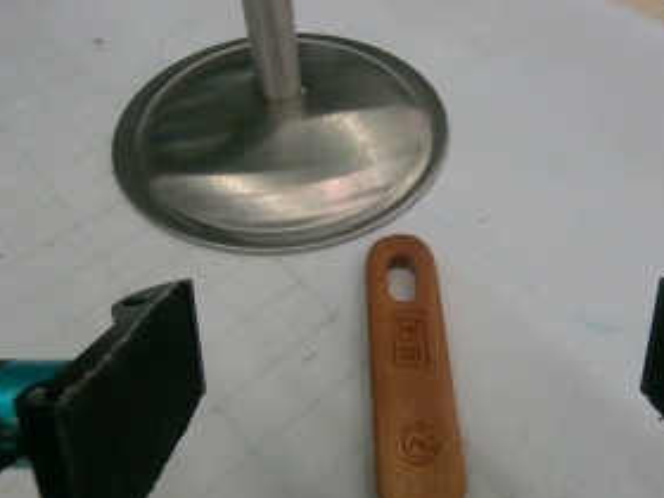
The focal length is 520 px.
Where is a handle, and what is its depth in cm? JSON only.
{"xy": [418, 442], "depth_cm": 14.4}
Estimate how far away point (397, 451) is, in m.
0.142
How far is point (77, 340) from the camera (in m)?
0.168
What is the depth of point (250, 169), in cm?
20.4
